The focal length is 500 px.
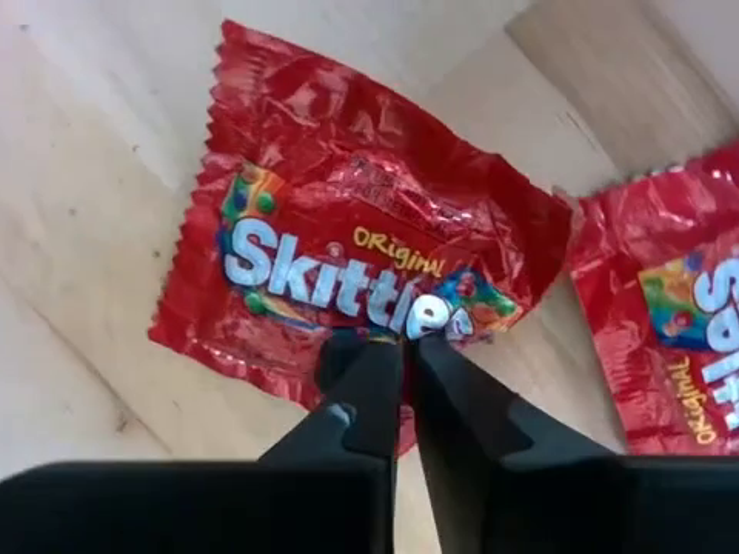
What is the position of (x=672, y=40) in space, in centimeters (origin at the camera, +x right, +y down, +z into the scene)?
(5.8, -4.5, 9.5)

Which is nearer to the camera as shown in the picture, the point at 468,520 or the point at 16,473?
the point at 468,520

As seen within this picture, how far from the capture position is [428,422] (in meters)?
0.090

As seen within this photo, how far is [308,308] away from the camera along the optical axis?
107 millimetres

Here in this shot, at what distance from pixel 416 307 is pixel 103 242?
0.071 metres

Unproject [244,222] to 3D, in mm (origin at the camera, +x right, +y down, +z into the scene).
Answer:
(-26, -11, 103)

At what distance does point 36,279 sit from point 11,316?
0.012m

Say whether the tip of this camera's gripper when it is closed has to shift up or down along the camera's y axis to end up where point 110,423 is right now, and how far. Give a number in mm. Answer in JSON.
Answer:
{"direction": "down", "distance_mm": 18}

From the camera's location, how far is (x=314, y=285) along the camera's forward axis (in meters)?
0.105

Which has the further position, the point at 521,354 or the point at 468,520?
the point at 521,354

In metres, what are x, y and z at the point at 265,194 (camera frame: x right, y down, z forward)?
(-0.021, -0.017, 0.101)

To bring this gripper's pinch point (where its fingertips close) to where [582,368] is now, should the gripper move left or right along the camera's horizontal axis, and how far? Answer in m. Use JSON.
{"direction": "right", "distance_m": 0.037}

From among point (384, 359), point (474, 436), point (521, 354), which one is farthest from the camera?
point (521, 354)

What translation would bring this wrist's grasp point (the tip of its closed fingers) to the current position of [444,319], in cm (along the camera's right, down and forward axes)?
(0.6, -0.9, -0.4)

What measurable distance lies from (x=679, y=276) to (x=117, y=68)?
12.1cm

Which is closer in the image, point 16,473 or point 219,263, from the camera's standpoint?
point 219,263

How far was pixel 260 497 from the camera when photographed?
0.113 ft

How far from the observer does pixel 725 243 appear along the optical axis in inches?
3.80

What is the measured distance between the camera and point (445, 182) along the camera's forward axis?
0.100 metres

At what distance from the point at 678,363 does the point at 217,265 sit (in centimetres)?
9.7

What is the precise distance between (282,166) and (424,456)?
0.063 meters

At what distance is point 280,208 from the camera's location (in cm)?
10.2

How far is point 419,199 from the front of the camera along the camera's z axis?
0.327 ft

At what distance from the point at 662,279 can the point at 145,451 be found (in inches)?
4.85

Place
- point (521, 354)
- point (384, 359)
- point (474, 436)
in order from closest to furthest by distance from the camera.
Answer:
point (474, 436) < point (384, 359) < point (521, 354)

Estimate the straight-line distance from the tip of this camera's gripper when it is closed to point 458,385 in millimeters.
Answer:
30

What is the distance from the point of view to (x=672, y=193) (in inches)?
3.85
